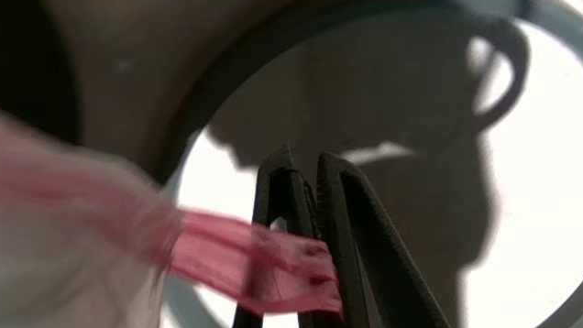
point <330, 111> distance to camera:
28.2 cm
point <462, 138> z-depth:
29.2 cm
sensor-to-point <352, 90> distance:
27.7 cm
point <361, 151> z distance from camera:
29.3 cm
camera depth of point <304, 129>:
28.5 cm
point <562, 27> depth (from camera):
26.4 cm
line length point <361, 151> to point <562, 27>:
10.3 cm
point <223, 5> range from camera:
25.7 cm
